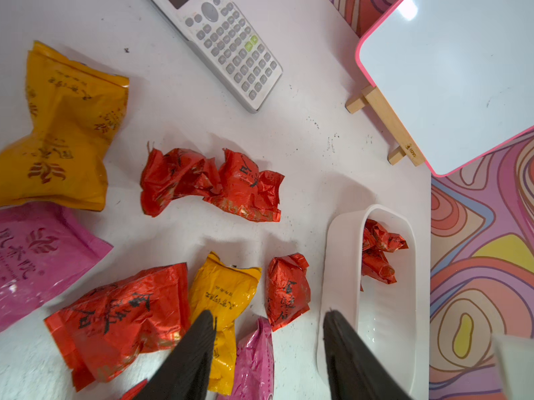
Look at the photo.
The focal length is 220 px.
Check which is nearer my gripper tips — the crinkled red foil tea bag near [130, 317] or the calculator near [219, 35].
1) the calculator
2) the crinkled red foil tea bag

2) the crinkled red foil tea bag

Aligning with the yellow bag near [50, 167]. Lateral correction? Vertical correction?
1) 12.5 cm to the left / 4.4 cm up
2) 12.5 cm to the right / 4.4 cm down
3) 12.5 cm to the right / 4.4 cm up
4) 12.5 cm to the left / 4.4 cm down

1) 12.5 cm to the left / 4.4 cm up

Tool tip moves 12 cm along its heading. Still short of the yellow bag near [50, 167] afterwards?
1) No
2) Yes

1) No

